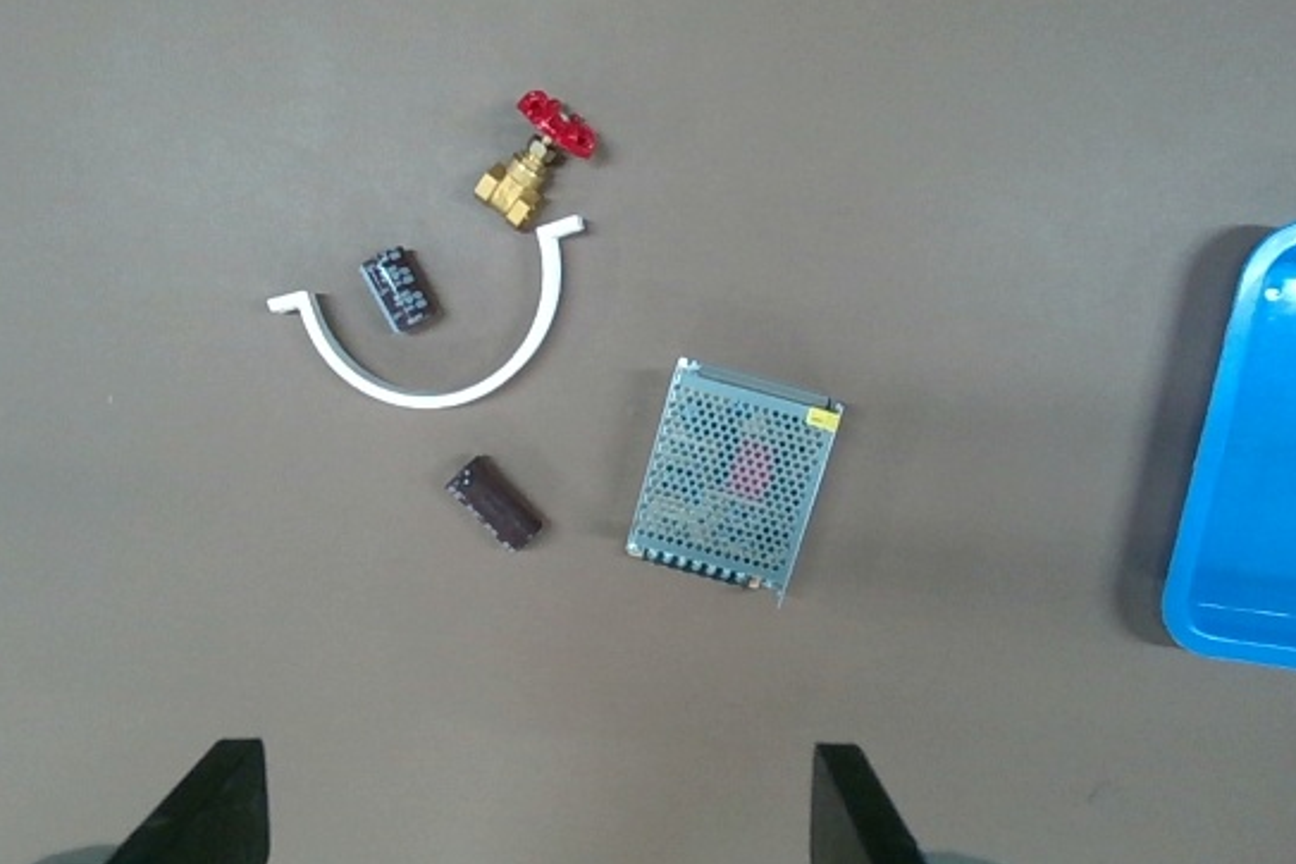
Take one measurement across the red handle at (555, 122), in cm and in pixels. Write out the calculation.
Physical span ≈ 4.9 cm
Edges: (522, 97), (593, 150)
Span in pixels = √((593 - 522)² + (150 - 97)²) = 89 px
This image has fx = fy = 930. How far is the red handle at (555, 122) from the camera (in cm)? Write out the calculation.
Depth = focal length · physical span / span in pixels = 930 · 4.9 / 89 = 51.2 cm
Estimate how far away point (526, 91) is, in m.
0.557
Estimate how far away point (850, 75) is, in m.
0.546
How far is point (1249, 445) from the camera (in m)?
0.567
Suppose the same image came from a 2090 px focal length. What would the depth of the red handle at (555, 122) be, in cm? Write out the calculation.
Depth = focal length · physical span / span in pixels = 2090 · 4.9 / 89 = 115.1 cm
